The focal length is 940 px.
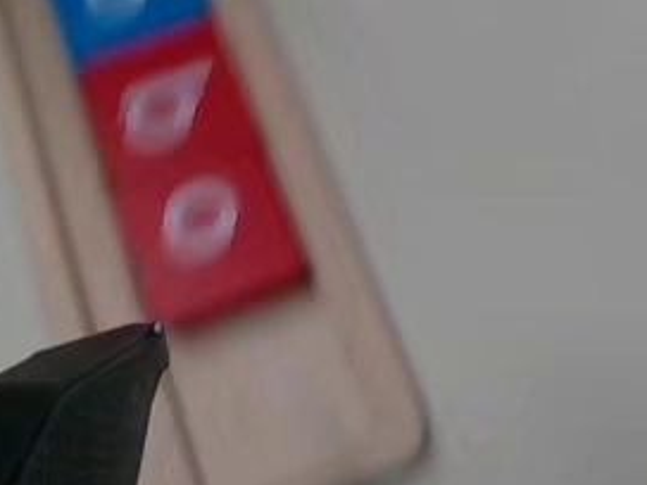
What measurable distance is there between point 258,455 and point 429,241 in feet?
0.177

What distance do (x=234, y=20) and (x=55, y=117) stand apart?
43mm

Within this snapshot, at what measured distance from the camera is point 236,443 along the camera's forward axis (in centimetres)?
17.6

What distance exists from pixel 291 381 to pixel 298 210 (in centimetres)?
3.4

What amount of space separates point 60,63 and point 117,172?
31mm

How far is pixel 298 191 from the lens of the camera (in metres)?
0.191

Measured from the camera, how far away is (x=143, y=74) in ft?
0.646

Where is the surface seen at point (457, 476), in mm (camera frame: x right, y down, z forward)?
(25, 44, 173)

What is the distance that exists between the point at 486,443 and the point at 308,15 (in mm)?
101

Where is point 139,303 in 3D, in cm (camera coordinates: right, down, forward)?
(-3.6, 1.2, 18.6)

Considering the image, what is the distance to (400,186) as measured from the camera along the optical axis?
194 millimetres

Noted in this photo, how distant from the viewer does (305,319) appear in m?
0.183

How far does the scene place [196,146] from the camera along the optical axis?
0.190 meters

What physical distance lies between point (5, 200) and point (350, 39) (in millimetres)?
81

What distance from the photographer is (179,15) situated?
0.200 metres

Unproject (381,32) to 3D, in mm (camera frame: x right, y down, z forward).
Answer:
(13, -46, 207)

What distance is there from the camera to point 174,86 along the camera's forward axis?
0.195 meters

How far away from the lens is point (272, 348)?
0.596 feet
